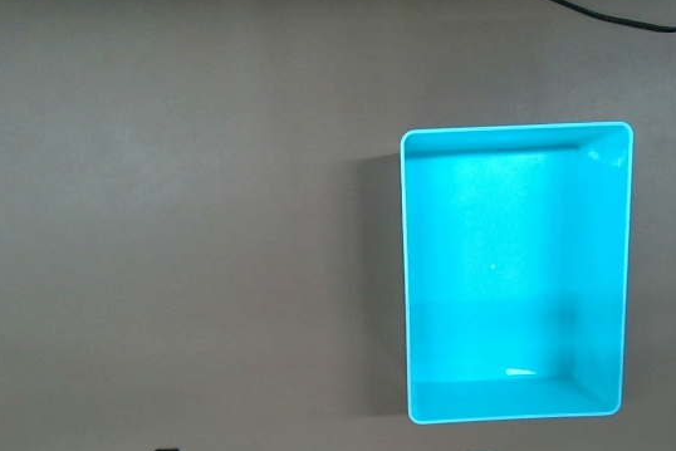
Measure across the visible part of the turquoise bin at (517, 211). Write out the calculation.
Actual size ≈ 25.0 cm
Edge pixels: (405, 276), (626, 269)
Size in the image = sqrt((626 - 405)^2 + (276 - 269)^2) = 221 px
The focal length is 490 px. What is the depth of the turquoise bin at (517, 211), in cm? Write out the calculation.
Distance from the camera = focal length * actual size / size in the image = 490 * 25.0 / 221 = 55.4 cm
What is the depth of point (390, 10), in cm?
57.1
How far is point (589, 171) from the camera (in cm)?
57.4
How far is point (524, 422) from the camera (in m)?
0.652
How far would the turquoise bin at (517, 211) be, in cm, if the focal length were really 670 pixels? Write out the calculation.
Distance from the camera = focal length * actual size / size in the image = 670 * 25.0 / 221 = 75.8 cm
